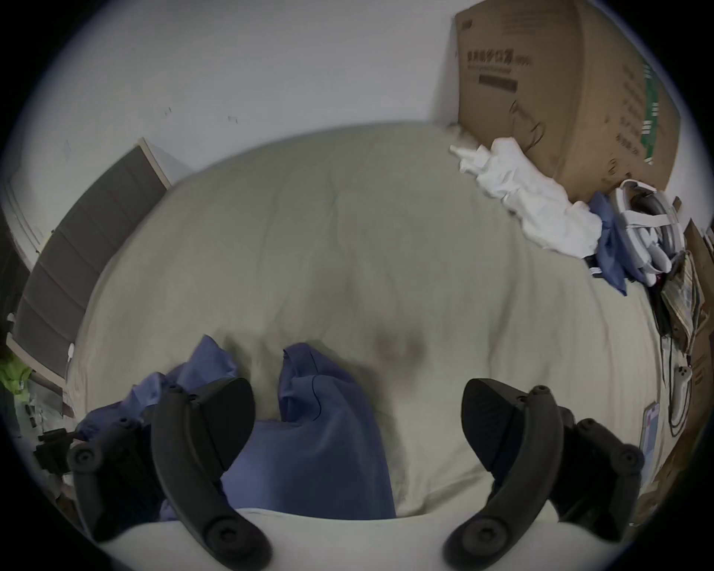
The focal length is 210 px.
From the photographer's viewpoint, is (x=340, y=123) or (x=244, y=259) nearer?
(x=244, y=259)

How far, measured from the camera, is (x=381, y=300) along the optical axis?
0.700 ft

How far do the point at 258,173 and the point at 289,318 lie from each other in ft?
1.549

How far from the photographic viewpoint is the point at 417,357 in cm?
17.6

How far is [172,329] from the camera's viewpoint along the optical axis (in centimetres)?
23.1

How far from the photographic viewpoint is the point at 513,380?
0.477 feet

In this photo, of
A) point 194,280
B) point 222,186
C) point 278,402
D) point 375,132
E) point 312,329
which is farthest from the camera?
point 375,132

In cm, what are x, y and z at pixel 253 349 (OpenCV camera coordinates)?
(-10.9, 6.6, 20.0)

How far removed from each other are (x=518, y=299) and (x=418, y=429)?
0.556 feet

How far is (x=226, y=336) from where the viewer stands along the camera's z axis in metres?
0.213

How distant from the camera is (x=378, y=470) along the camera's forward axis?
12.3 centimetres

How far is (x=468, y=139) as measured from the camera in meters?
0.477

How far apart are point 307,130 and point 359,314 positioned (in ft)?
2.791

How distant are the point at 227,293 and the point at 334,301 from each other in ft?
0.503

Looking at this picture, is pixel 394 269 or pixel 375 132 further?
pixel 375 132

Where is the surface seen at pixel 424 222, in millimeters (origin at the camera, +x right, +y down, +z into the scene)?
(93, -88, 272)

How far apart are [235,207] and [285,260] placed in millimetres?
245

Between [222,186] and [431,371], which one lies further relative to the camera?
[222,186]

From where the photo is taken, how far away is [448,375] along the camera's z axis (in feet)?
0.531

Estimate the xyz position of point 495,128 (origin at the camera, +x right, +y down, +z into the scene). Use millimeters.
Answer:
(372, -422, 381)

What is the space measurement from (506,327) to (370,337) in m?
0.138

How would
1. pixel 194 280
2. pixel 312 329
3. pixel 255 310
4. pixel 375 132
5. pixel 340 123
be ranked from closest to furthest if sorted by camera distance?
pixel 312 329 < pixel 255 310 < pixel 194 280 < pixel 375 132 < pixel 340 123

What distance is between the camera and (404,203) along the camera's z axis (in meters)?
0.303
